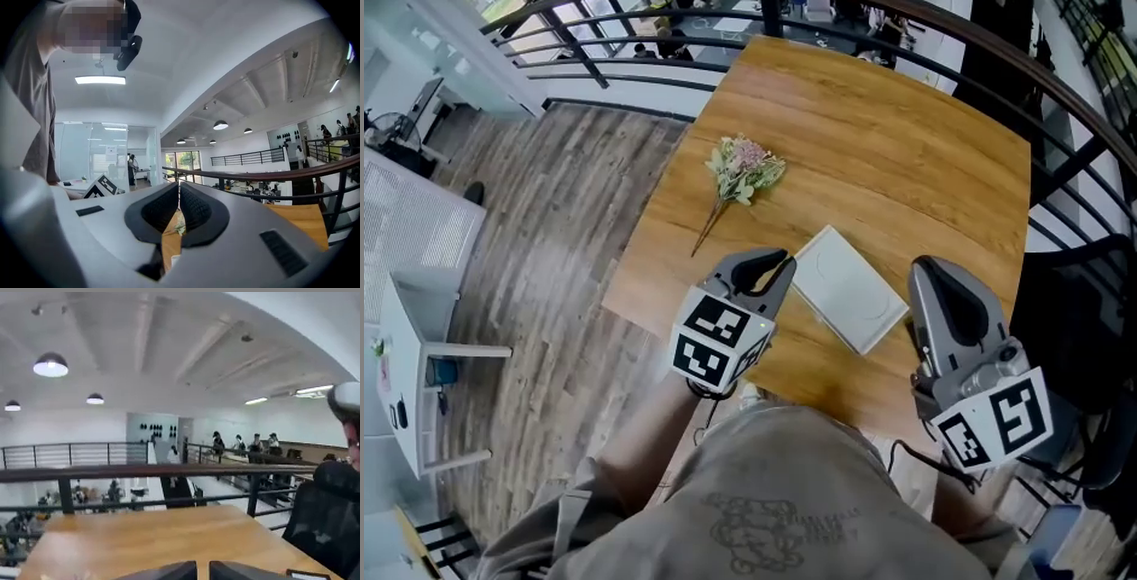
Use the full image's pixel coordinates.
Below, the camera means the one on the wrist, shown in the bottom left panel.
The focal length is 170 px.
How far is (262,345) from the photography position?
344.1 centimetres

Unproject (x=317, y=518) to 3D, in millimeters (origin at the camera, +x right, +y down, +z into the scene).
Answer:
(702, 386, 618)

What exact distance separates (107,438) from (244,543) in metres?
6.354

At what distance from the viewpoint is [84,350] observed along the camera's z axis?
4.350 metres

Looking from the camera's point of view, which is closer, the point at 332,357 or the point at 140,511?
the point at 140,511

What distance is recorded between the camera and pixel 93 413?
6048 millimetres

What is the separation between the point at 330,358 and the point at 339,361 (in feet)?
0.448

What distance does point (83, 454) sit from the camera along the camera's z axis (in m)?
5.909

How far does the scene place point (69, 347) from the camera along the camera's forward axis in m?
4.065

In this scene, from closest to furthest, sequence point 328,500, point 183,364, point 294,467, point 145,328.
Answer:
1. point 328,500
2. point 294,467
3. point 145,328
4. point 183,364

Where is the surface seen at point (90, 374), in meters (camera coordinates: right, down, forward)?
(-3.049, -2.187, 5.671)

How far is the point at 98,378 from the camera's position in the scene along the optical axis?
5782 millimetres

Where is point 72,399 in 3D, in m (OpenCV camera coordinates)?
(-3.707, -1.405, 5.649)

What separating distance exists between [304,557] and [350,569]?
0.953 feet

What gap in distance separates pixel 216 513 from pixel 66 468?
0.860 meters

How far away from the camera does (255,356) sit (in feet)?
13.096

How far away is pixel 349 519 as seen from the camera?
474mm

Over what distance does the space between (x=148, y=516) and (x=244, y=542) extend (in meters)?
0.472

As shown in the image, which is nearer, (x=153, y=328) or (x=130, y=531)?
(x=130, y=531)

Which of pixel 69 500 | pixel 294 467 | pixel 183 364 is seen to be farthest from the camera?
pixel 183 364

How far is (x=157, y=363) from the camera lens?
17.698ft

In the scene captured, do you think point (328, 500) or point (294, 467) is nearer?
point (328, 500)

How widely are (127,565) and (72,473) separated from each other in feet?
2.026
